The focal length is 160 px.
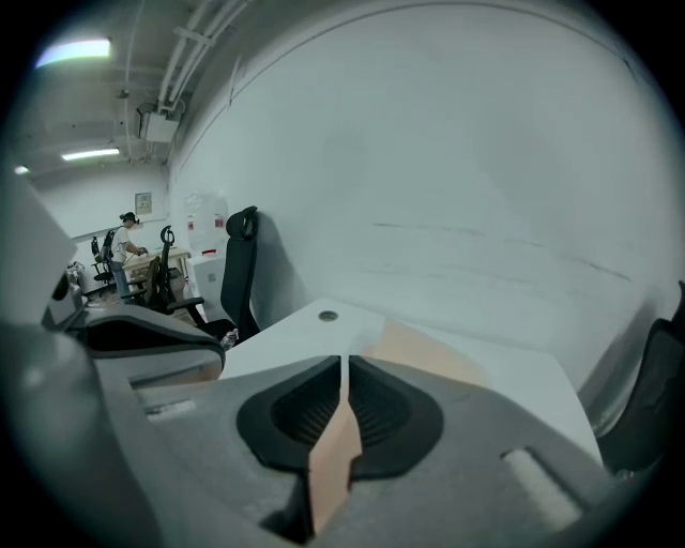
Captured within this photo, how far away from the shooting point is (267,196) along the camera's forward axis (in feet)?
2.359

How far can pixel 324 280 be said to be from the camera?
25.99 inches

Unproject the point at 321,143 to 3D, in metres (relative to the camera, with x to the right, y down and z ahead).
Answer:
(-0.088, -0.492, 0.515)

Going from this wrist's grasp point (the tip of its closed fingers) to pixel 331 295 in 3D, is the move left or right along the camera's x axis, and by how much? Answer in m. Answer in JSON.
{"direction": "left", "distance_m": 0.049}

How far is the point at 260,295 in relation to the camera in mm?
953

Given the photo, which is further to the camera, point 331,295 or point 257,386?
point 331,295

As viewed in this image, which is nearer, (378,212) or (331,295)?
(378,212)

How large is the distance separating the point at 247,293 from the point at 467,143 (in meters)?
0.948

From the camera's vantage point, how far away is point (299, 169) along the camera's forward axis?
1.937 feet

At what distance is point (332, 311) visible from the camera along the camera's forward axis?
22.00 inches

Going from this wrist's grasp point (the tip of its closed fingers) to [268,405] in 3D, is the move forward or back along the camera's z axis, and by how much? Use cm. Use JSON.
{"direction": "back", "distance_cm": 5.7}

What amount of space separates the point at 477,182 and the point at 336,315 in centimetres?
58.8

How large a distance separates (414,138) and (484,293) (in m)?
0.500

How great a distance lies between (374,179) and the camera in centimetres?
46.6

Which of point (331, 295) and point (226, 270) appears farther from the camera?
point (226, 270)

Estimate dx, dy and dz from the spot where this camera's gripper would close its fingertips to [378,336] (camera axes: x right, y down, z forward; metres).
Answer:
(0.104, 0.131, 0.339)

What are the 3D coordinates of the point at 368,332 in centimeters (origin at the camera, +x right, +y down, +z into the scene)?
(7.2, 17.7, 46.4)

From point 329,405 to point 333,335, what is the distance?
372 millimetres

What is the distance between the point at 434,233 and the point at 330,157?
0.446m

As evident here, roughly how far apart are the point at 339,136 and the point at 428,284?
0.591 metres

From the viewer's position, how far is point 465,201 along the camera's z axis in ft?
1.179

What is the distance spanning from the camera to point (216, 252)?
993 millimetres

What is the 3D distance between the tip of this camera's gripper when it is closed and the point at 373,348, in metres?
0.340

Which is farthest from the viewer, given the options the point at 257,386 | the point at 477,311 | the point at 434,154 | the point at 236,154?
the point at 236,154

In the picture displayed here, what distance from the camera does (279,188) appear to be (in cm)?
66.5

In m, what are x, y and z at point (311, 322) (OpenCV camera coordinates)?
(-0.105, 0.158, 0.498)

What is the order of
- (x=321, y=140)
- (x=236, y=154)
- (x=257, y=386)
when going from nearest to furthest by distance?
(x=257, y=386)
(x=321, y=140)
(x=236, y=154)
